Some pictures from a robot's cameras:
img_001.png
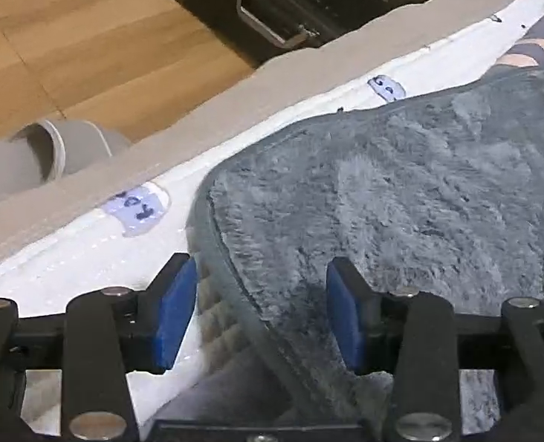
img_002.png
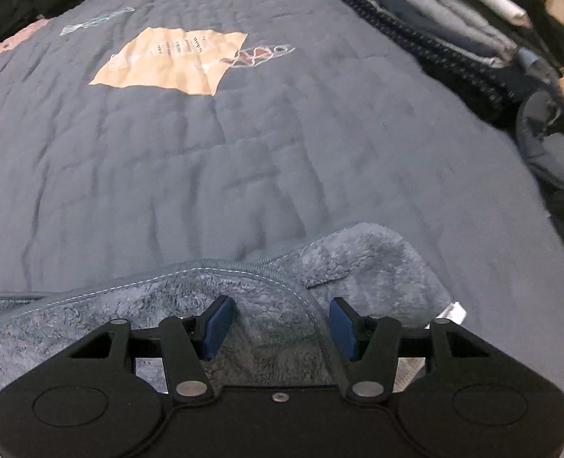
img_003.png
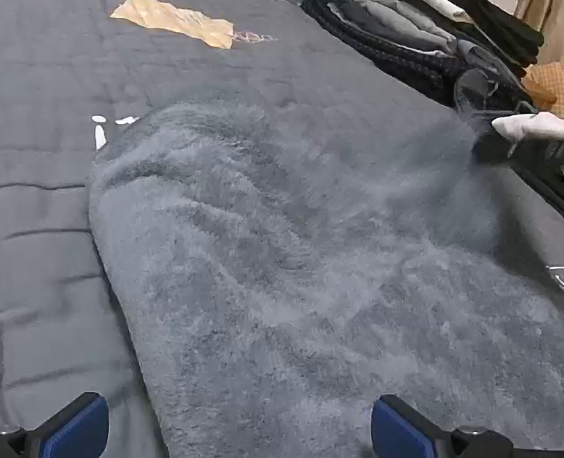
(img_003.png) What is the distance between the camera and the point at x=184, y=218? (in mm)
246

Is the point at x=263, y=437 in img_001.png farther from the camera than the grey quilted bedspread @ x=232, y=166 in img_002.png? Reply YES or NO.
NO.

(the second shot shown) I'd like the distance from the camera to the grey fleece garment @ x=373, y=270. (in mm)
145

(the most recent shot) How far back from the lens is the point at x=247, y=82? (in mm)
636

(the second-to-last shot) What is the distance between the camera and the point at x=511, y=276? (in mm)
164

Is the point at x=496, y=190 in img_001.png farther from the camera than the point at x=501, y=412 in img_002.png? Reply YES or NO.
YES.

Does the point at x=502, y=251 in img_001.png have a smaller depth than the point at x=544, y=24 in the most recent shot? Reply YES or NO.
YES.

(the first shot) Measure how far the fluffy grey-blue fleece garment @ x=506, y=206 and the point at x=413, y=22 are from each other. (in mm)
175

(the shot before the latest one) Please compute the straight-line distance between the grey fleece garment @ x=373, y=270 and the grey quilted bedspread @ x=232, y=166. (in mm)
118

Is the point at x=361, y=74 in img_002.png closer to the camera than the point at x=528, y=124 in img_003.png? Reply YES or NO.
YES.

